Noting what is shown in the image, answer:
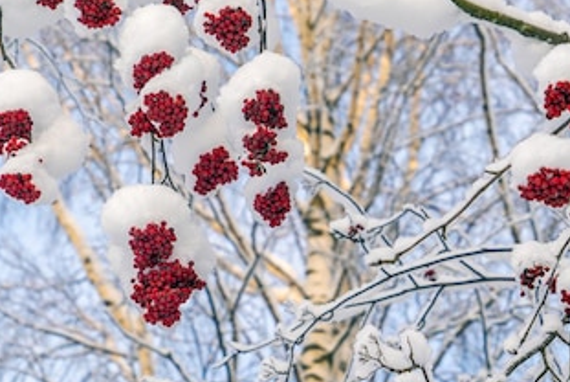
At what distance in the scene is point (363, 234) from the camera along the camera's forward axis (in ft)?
11.4

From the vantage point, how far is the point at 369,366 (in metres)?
3.21

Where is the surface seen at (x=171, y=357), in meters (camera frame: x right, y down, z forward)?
(-0.52, 0.75, 5.91)

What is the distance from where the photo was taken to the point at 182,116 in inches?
75.7

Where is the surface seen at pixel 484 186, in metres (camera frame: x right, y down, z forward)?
(0.37, -0.01, 2.44)

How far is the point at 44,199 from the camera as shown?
2.14 metres

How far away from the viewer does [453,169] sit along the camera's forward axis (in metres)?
9.04

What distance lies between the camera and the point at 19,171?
207 cm

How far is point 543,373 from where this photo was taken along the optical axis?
272 centimetres

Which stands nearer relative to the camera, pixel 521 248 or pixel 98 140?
pixel 521 248

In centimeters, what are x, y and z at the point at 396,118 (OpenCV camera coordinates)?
(70, -46, 820)

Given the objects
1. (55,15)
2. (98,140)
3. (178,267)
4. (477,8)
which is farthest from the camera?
(98,140)

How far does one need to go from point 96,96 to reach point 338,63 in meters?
1.78

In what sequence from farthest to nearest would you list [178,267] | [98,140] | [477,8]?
[98,140], [477,8], [178,267]

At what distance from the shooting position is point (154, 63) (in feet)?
6.43

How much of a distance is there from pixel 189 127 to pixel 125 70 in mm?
133

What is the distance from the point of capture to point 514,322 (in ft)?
26.2

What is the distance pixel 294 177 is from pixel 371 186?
6266 mm

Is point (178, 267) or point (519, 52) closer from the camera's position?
point (178, 267)

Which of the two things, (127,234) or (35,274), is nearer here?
(127,234)

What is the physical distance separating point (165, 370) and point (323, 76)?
2243 millimetres

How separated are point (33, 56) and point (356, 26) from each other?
2472 mm

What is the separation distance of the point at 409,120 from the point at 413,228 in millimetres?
1383
